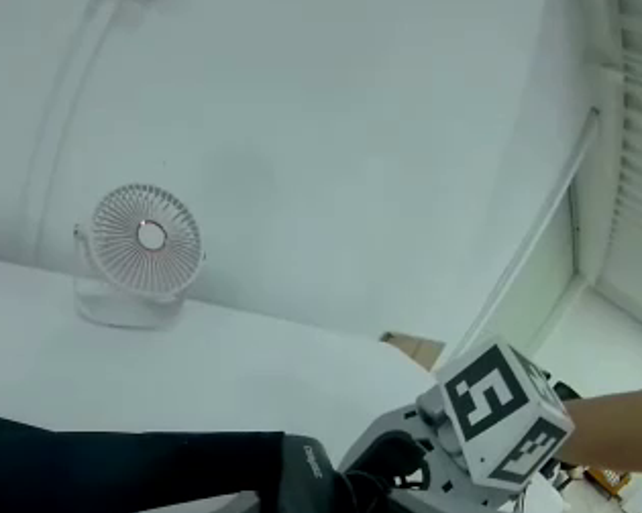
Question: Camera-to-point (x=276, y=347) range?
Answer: 0.514 metres.

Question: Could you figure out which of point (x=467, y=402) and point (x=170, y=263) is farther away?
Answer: Point (x=170, y=263).

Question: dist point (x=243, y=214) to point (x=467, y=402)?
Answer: 0.542 metres.

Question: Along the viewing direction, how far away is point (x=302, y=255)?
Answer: 0.746 metres.

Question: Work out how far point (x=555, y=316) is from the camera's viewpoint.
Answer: 4.168 metres.

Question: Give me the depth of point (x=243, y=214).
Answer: 0.623 metres.

